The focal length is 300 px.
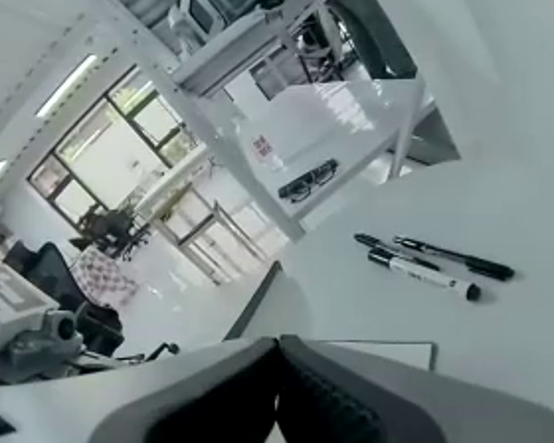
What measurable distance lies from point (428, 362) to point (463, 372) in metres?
0.033

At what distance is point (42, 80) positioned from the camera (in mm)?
2808

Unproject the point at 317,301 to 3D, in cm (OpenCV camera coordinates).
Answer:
(5.3, 10.6, 38.8)

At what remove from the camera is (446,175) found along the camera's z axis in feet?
1.236

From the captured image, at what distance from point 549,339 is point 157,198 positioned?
2.020 metres

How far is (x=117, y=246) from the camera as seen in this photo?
4.045 metres

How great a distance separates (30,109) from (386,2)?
432.1 centimetres

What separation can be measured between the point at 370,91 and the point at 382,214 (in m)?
0.771

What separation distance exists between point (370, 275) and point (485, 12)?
16.77 inches

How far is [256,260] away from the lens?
207.1 cm

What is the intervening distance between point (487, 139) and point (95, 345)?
1.790 m

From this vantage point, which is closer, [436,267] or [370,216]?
[436,267]

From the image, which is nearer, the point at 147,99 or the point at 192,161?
the point at 192,161

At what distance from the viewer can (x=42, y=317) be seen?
0.630 feet

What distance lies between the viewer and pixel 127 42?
1.551ft

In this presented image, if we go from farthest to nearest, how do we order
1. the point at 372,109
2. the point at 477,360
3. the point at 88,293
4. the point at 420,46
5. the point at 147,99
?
the point at 147,99 > the point at 88,293 > the point at 372,109 > the point at 420,46 > the point at 477,360

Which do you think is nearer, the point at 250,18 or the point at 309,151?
the point at 250,18

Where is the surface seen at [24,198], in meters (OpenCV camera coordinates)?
(-3.722, -0.255, 3.679)

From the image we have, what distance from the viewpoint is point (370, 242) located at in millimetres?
388

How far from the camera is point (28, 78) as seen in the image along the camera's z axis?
2763mm

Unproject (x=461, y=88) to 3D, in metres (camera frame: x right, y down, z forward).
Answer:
(0.351, -0.247, 0.476)

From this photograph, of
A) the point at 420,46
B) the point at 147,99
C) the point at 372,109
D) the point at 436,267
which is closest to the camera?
the point at 436,267

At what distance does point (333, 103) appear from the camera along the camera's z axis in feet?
3.900
